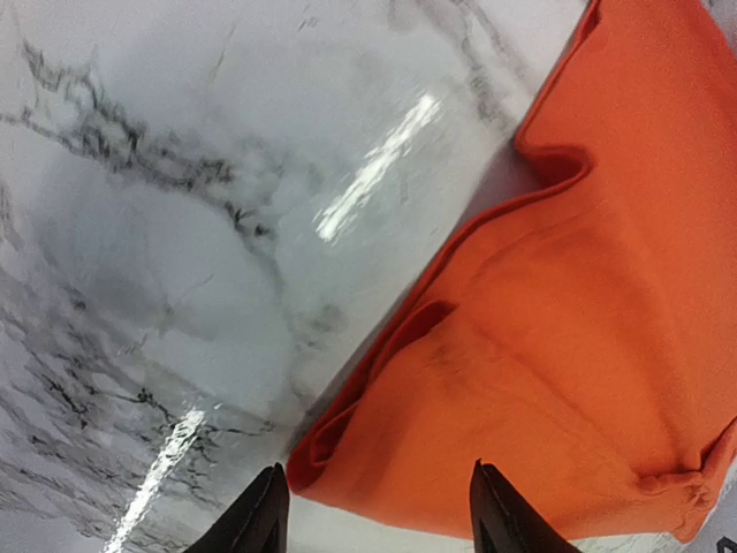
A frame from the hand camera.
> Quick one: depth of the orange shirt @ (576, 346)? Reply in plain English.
0.154 m from the camera.
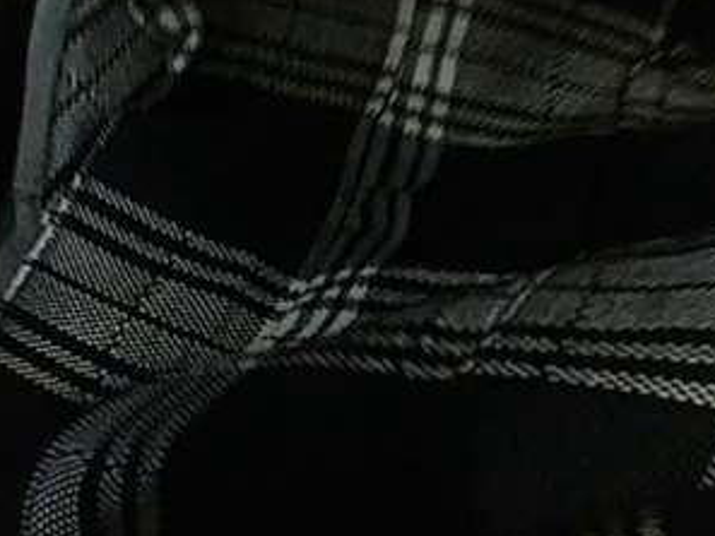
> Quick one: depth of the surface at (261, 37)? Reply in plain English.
0.161 m from the camera.
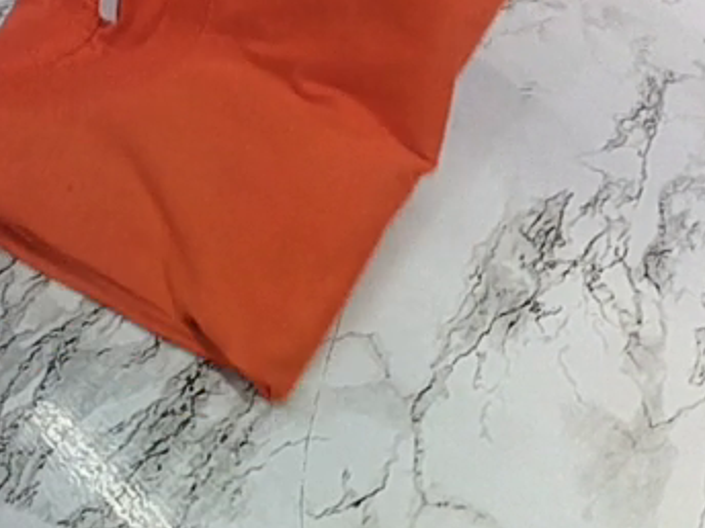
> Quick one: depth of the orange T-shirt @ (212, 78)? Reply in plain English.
0.259 m from the camera.
